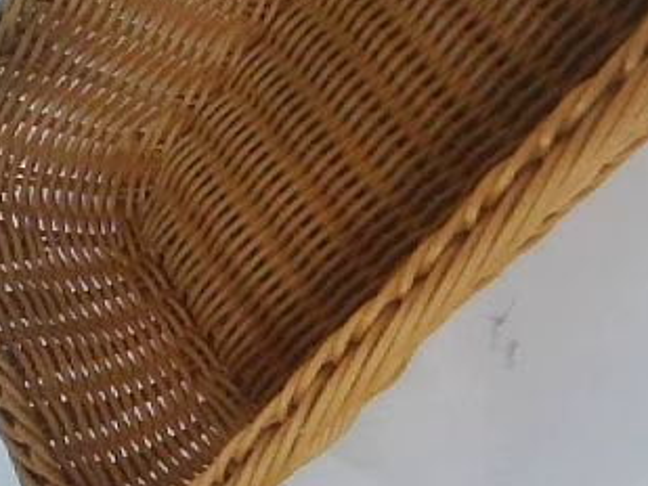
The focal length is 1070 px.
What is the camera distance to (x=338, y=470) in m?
0.343

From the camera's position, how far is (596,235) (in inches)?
11.87

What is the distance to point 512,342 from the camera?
31.3 centimetres

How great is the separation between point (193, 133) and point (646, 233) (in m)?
0.167

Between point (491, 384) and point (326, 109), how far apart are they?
10.6 cm

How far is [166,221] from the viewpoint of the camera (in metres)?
0.391

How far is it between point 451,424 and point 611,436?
0.049 metres

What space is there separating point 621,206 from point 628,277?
0.020 metres

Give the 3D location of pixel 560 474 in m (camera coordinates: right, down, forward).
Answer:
(0.065, 0.064, 0.300)

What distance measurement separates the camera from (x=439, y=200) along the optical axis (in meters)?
0.327

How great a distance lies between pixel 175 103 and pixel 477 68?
11.3 centimetres

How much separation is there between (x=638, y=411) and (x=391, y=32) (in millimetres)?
139

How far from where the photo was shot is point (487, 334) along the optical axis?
318mm

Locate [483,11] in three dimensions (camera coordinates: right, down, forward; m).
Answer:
(0.048, -0.070, 0.324)

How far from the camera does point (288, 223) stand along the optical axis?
0.360 meters

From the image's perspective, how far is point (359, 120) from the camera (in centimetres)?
34.7

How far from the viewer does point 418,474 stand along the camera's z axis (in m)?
0.326

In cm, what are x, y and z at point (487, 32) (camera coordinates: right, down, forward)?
(4.9, -6.3, 32.3)
